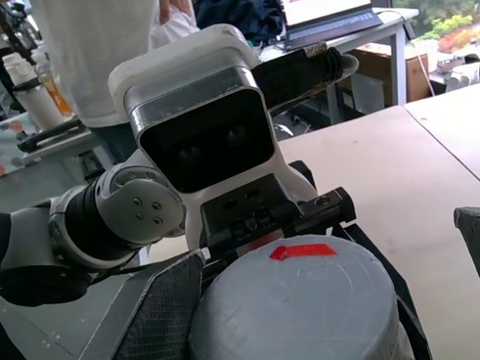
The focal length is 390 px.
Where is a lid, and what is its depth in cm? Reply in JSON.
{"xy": [294, 330], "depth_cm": 8.4}
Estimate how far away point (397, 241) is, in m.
0.403
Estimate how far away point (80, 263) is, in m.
0.274
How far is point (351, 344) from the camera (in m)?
0.077
